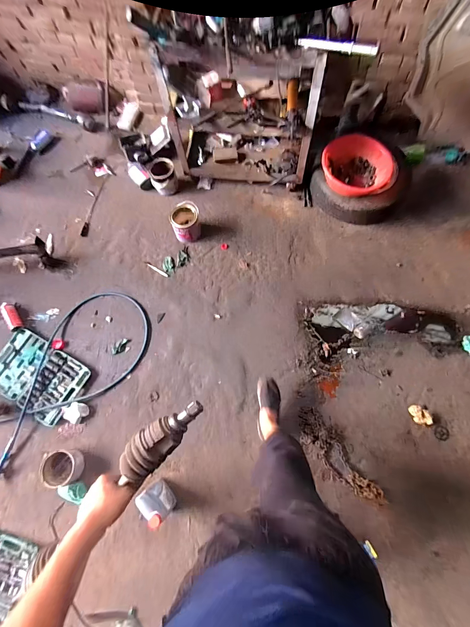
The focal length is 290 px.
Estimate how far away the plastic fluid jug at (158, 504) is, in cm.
120.7
